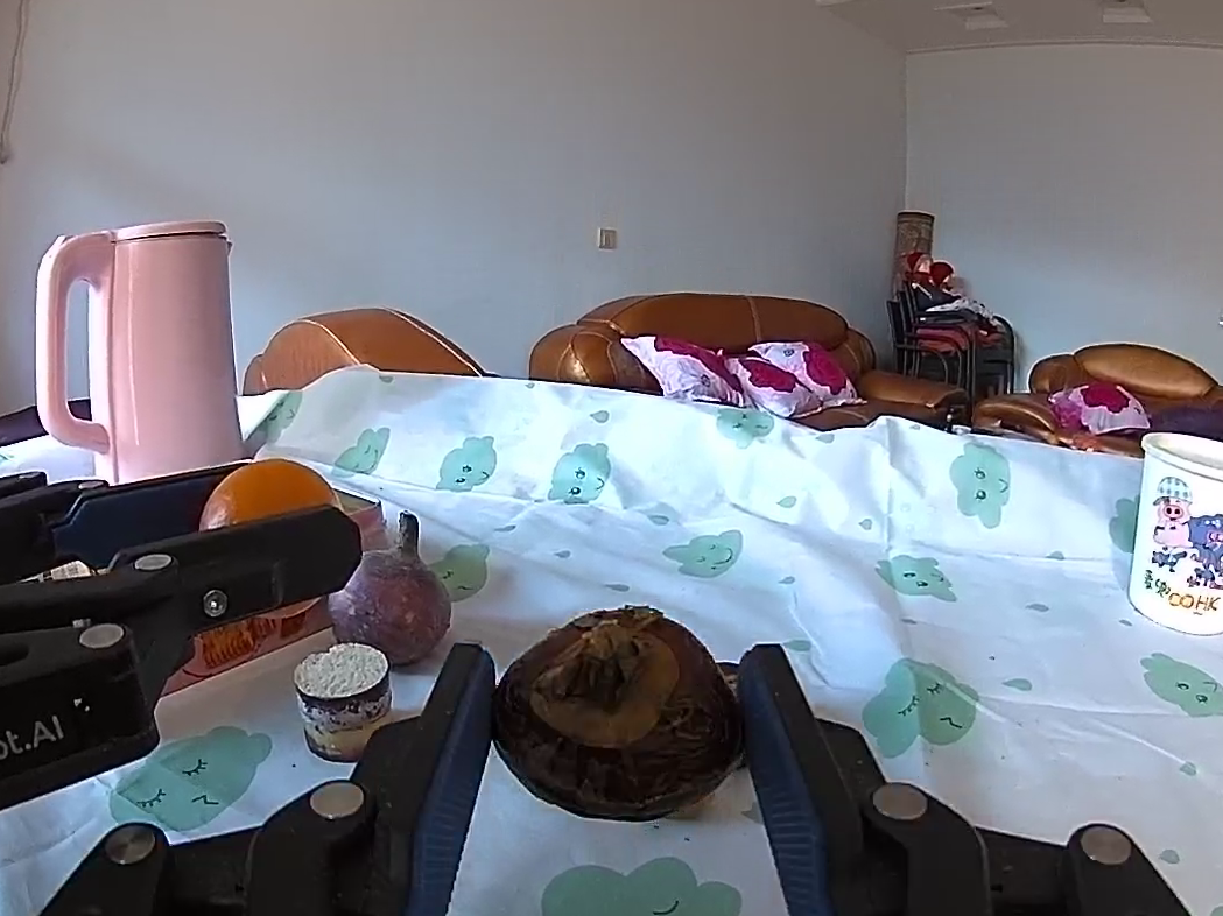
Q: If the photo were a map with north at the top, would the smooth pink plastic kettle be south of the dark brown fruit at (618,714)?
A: no
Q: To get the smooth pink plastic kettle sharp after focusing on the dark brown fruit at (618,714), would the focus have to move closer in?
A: no
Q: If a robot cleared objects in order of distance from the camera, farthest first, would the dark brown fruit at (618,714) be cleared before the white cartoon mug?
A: no
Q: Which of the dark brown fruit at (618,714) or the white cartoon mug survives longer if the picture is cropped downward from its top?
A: the dark brown fruit
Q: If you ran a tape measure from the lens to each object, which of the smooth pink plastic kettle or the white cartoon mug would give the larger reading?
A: the smooth pink plastic kettle
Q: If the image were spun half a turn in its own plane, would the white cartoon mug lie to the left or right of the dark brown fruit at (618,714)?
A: left
